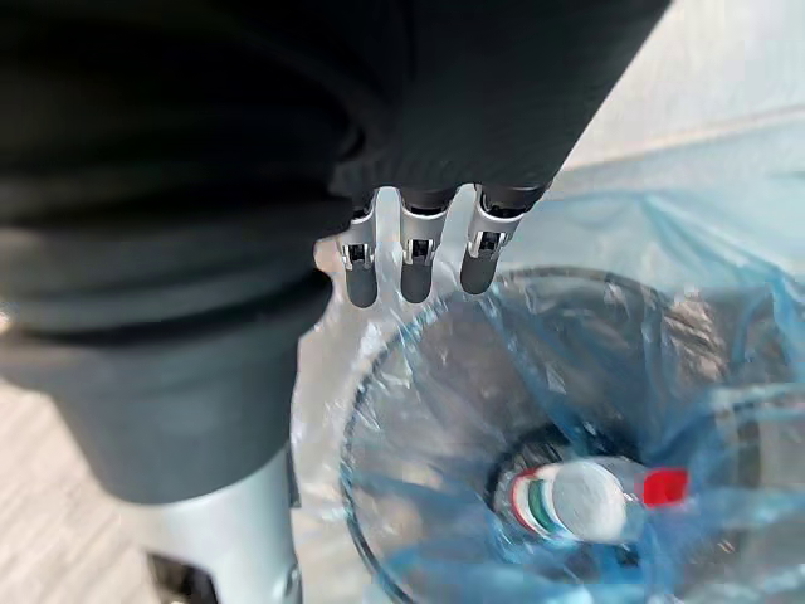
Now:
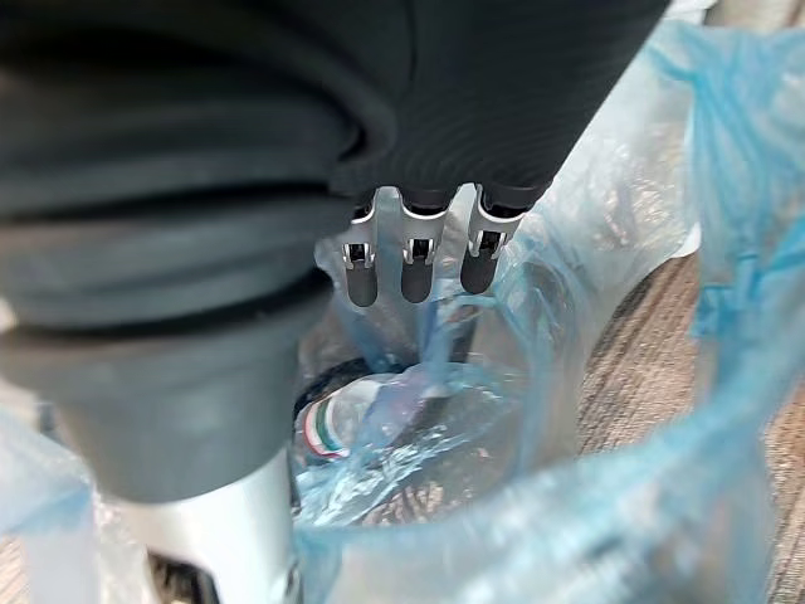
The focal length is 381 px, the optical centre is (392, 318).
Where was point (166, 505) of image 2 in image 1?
on the gripper
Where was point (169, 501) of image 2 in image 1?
on the gripper
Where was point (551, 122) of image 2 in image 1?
on the gripper
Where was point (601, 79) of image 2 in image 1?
on the gripper
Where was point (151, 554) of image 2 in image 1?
on the gripper
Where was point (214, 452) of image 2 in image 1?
on the gripper
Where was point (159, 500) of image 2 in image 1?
on the gripper
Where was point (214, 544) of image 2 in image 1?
on the gripper
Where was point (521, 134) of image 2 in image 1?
on the gripper
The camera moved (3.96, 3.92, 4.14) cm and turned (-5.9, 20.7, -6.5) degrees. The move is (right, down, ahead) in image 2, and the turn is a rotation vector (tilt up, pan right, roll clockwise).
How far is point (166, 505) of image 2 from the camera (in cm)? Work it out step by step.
Match in image 1: it moves with the camera, so can't triangulate
Estimated depth ~ 6.5 cm
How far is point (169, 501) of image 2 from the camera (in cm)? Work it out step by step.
Match in image 1: it moves with the camera, so can't triangulate
Estimated depth ~ 6.4 cm
